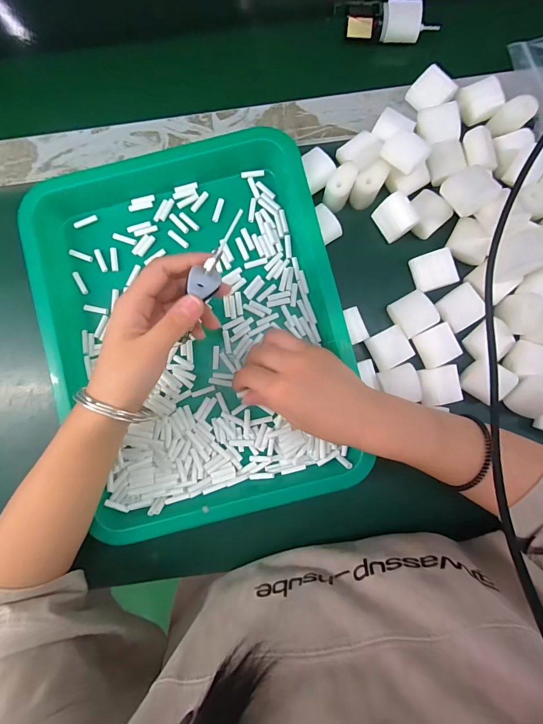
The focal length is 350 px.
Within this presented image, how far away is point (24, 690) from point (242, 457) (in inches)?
7.79

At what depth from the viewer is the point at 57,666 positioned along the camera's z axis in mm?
238

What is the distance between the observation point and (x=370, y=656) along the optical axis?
0.210 meters

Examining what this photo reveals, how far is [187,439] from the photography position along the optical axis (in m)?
0.323

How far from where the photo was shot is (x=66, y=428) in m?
0.249

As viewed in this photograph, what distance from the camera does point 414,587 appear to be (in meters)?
0.237

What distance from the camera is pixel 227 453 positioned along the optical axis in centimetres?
32.5

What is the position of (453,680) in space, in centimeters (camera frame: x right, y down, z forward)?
(9.4, 16.4, 18.8)

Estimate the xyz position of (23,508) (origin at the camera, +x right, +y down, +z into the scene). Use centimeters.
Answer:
(-18.2, 10.7, 26.1)

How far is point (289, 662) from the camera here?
219 millimetres

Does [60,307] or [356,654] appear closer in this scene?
[356,654]

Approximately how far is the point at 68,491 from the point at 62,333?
0.444 ft

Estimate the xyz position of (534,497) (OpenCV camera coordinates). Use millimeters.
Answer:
(194, 99, 262)

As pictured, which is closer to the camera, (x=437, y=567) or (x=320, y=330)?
(x=437, y=567)

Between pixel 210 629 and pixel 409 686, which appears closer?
pixel 409 686

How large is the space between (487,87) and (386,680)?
0.462 metres

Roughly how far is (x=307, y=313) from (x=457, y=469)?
6.96 inches

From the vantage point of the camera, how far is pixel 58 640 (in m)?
0.250

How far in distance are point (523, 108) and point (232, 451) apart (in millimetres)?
407

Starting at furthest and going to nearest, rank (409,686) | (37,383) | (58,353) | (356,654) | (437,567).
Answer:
(37,383), (58,353), (437,567), (356,654), (409,686)

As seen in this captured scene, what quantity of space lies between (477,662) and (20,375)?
407 mm

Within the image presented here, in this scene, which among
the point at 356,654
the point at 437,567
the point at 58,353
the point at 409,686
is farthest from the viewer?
the point at 58,353

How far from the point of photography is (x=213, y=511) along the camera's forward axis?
0.300m
